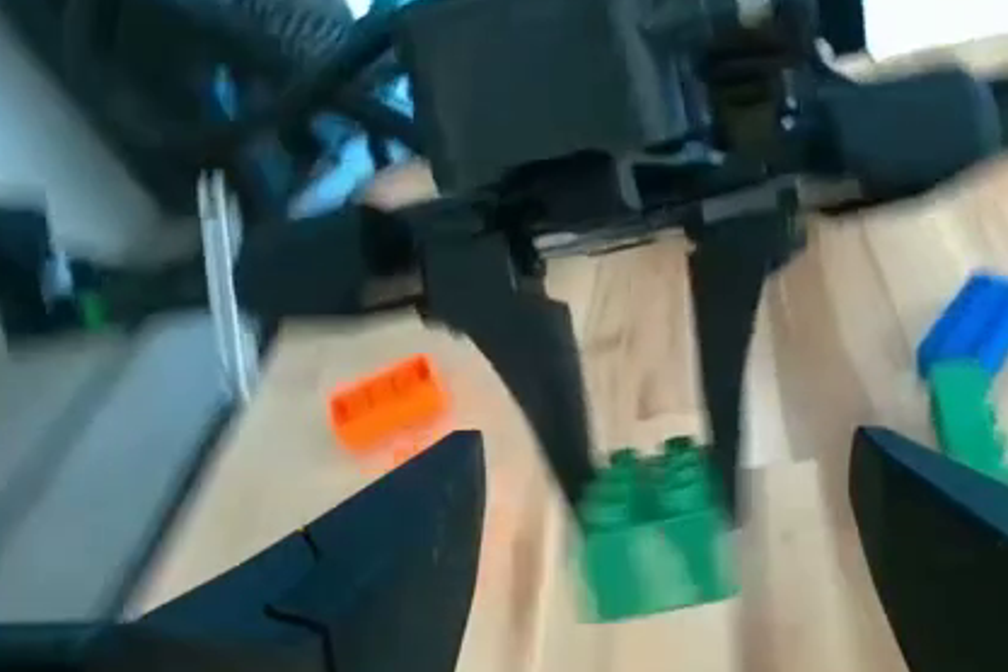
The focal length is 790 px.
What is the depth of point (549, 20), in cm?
14.5
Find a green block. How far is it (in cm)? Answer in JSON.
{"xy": [970, 436], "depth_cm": 31.6}
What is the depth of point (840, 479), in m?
0.353
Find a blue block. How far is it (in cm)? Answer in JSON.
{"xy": [982, 325], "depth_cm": 37.1}
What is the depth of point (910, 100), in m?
0.187
